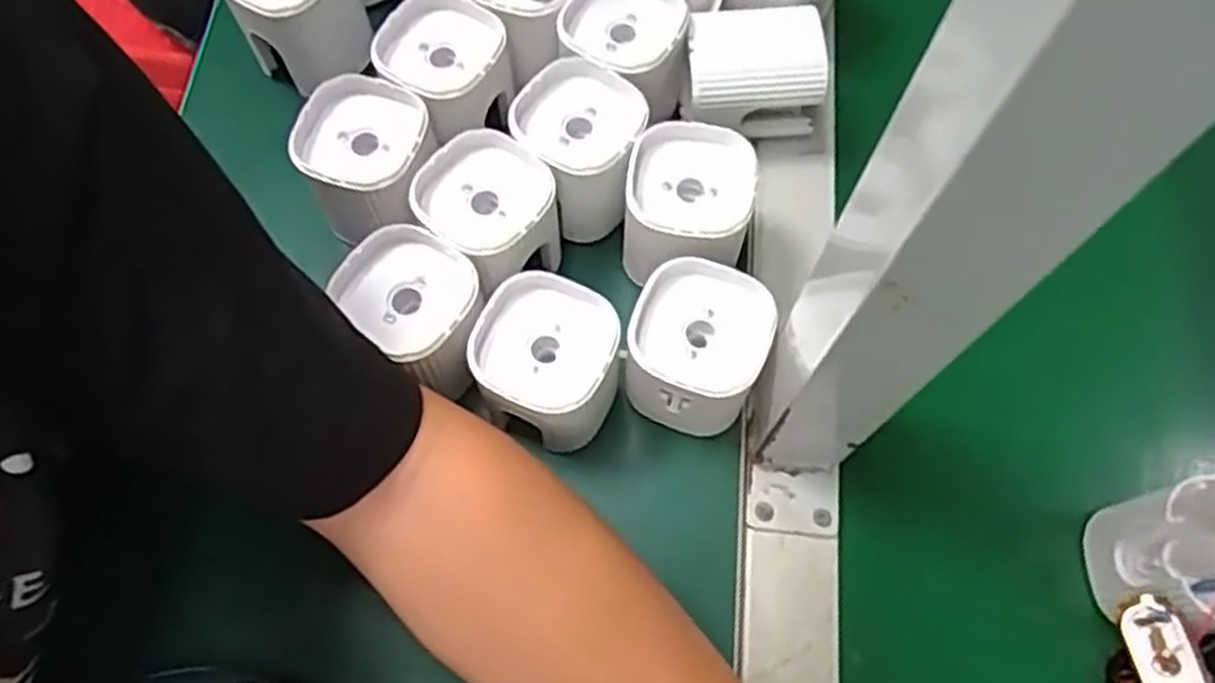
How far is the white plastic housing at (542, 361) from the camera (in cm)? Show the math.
Edge pixels: (552, 272), (553, 452)
Real span ~ 7.6 cm
Span in pixels = sqrt((553 - 552)**2 + (452 - 272)**2) = 180 px
Focal length ~ 880 px
Depth = focal length * real span / span in pixels = 880 * 7.6 / 180 = 37.2 cm
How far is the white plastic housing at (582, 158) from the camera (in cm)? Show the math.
Edge pixels: (577, 56), (577, 243)
Real span ~ 8.5 cm
Span in pixels = 243 - 56 = 187 px
Depth = focal length * real span / span in pixels = 880 * 8.5 / 187 = 40.0 cm
